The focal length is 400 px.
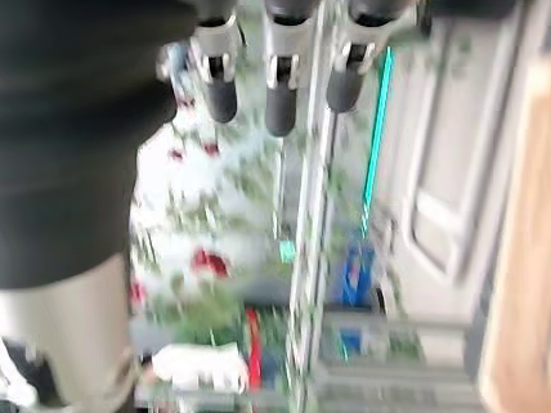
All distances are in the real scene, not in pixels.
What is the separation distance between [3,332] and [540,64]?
0.423m

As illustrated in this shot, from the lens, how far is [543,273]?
0.438 meters

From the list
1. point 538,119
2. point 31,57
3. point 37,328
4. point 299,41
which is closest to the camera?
point 31,57

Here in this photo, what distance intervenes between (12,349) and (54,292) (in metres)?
0.017

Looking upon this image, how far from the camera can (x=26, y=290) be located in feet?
0.236

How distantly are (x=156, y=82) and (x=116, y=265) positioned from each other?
0.039 m

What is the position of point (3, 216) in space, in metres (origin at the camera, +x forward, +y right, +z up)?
(0.061, -0.044, -0.002)

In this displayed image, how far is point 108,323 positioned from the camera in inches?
3.35

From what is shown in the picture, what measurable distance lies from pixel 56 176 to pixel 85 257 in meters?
0.020

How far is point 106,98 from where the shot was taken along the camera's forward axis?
58mm

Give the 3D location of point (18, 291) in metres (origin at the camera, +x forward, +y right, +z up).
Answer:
(0.072, -0.048, -0.016)

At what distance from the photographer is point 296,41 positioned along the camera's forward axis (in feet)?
0.472

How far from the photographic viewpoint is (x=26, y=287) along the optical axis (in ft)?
0.233

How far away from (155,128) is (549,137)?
1.360 feet

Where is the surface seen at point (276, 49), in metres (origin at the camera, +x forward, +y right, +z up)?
(0.149, 0.000, 0.057)

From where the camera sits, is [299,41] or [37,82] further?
[299,41]

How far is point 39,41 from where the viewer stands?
1.82 inches

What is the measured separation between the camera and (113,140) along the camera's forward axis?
6.2 cm

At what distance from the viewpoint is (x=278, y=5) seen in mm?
119

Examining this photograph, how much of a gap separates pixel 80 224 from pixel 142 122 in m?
0.022

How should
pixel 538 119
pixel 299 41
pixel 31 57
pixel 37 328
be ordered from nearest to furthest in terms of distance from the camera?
pixel 31 57, pixel 37 328, pixel 299 41, pixel 538 119

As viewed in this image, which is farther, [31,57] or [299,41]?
[299,41]
